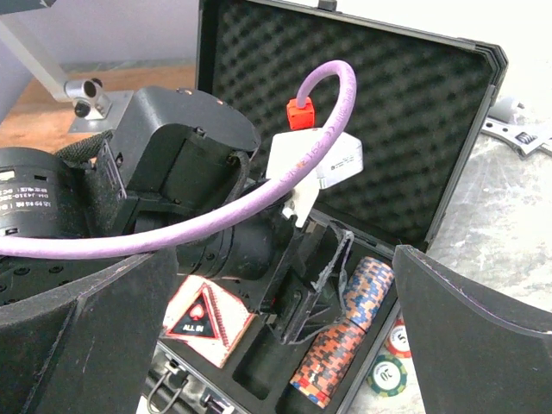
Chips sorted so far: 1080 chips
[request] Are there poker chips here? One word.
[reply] Yes
[request] i need the depth for point 442,209
[reply] approximately 34.7 cm
[request] What depth would a depth sensor at the camera report for point 81,159?
[reply] approximately 23.9 cm
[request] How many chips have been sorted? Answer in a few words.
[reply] 1080 chips
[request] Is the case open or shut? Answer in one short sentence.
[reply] The case is open.
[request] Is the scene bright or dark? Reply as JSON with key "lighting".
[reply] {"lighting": "bright"}
[request] How far does the spot at 529,139 lie from the point of view of this shot?
[reply] approximately 46.4 cm
